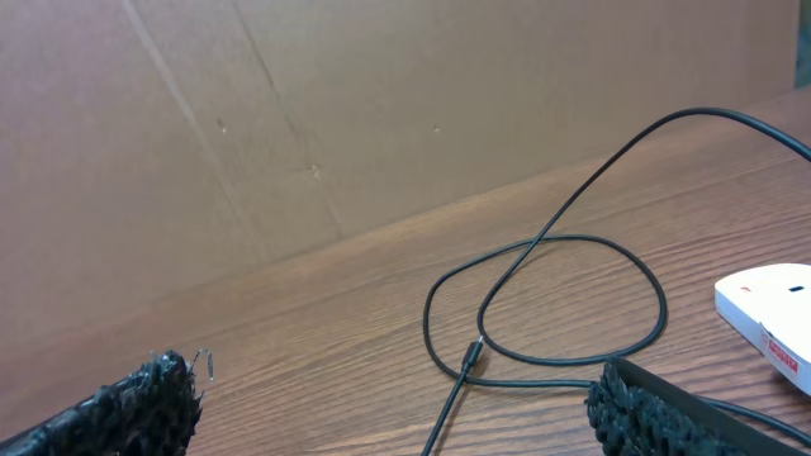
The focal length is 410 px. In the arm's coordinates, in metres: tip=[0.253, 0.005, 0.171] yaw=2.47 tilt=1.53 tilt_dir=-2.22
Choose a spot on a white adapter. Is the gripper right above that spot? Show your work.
White adapter: pixel (764, 293)
Spot straight below the gripper: below the image
Gap right in the image ~ 0.192 m
Gap up in the image ~ 0.152 m
Image right, in the arm's axes = (cos(yaw), sin(yaw)) = (cos(2.47), sin(2.47)) = (-0.783, 0.622)
Image up, in the arm's axes = (-sin(yaw), cos(yaw)) = (-0.622, -0.783)
Move = gap right * image right + gap up * image up = 0.192 * (-0.783, 0.622) + 0.152 * (-0.622, -0.783) = (-0.245, 0.000) m
Target = tip + move = (0.253, 0.005) + (-0.245, 0.000) = (0.008, 0.005) m
Distance to move = sqrt((-0.245)**2 + 0.000**2) = 0.245 m
Lined up (within 0.02 m)? 0.245 >= 0.02, so no
